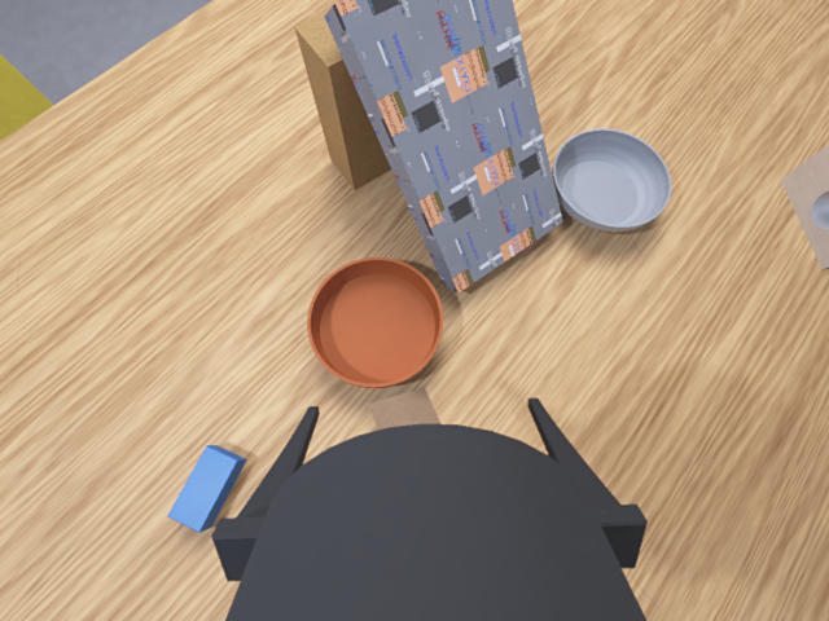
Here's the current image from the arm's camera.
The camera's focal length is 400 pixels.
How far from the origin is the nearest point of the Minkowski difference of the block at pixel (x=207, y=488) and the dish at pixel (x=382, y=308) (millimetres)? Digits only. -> 84
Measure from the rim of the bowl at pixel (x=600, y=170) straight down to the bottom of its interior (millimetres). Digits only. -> 23
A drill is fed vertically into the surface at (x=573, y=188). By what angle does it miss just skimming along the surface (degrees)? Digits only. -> 90
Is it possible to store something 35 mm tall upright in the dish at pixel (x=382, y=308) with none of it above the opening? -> no
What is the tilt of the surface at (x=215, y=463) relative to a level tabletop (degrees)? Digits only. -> 0
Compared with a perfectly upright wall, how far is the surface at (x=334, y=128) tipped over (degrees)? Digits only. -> 0
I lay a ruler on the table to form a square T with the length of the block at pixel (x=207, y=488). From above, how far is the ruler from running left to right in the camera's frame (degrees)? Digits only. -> 20
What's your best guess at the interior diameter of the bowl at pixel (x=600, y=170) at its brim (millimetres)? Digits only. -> 94
